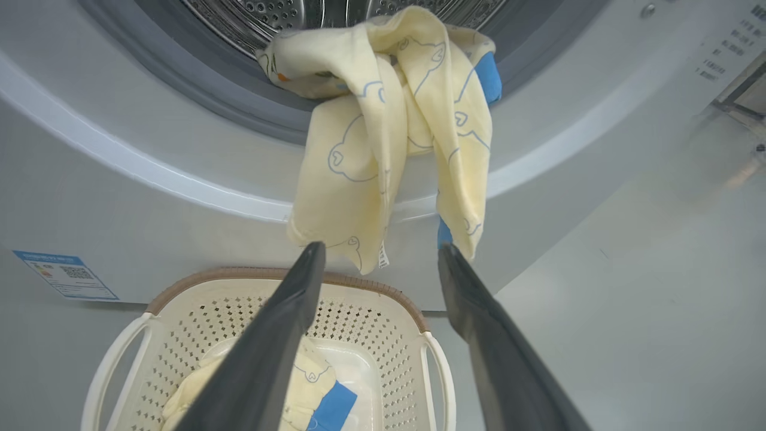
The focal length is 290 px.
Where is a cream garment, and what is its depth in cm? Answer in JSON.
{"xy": [408, 108], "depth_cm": 19.9}
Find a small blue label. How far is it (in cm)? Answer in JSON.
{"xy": [62, 270], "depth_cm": 28.1}
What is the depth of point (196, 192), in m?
0.235
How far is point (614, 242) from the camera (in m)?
0.783
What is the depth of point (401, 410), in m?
0.335
